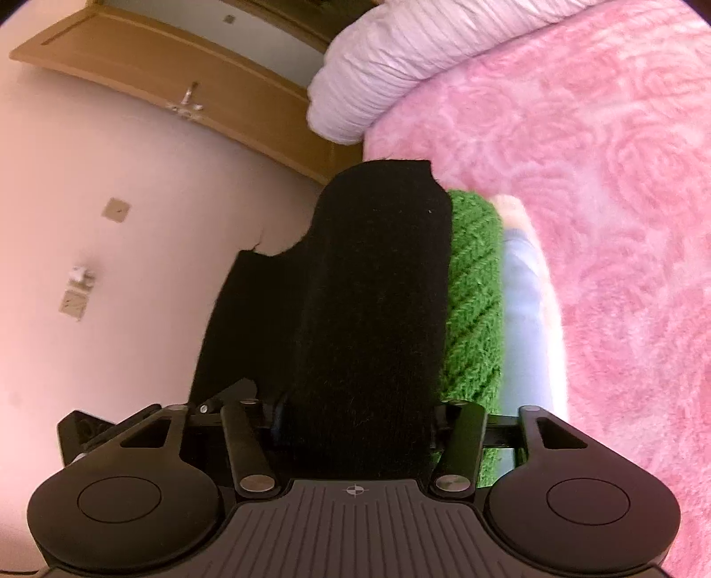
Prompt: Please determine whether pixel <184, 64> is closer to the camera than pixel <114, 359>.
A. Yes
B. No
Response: B

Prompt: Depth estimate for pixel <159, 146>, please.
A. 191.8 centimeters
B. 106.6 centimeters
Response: B

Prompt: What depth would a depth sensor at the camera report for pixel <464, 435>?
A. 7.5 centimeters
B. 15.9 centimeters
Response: A

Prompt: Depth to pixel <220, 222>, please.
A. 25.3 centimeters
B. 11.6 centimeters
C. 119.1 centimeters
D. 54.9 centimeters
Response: C

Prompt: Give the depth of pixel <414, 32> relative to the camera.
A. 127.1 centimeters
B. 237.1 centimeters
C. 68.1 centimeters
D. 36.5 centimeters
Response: D

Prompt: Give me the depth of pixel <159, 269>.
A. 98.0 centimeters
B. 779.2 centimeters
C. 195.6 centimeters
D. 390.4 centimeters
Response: A

